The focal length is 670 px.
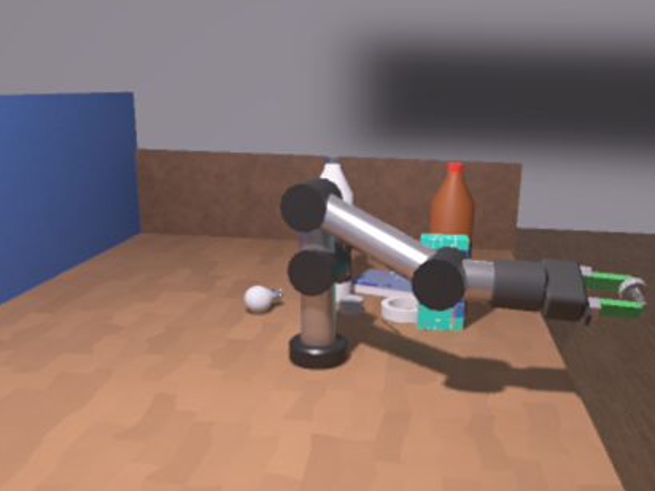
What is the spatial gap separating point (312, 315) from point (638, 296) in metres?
0.507

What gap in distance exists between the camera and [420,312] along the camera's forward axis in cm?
130.1

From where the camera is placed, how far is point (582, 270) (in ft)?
3.232

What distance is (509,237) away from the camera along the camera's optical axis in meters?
1.947

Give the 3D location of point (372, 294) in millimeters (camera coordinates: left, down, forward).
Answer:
(-104, 113, 1523)

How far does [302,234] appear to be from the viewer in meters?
1.093

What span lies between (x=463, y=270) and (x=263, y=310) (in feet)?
1.810

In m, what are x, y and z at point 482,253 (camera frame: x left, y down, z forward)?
(-0.448, 0.024, 1.918)

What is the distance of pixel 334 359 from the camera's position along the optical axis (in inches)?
44.08

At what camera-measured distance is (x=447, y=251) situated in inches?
38.71

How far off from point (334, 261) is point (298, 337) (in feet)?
0.541

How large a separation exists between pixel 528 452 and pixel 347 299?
0.602 metres

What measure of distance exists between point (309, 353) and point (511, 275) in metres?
0.363

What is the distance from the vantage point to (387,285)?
1.529 m

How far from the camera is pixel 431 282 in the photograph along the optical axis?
3.115 feet

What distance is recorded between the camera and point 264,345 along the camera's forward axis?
1.223m

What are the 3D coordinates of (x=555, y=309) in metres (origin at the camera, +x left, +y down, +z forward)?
(-0.323, 0.090, 0.929)
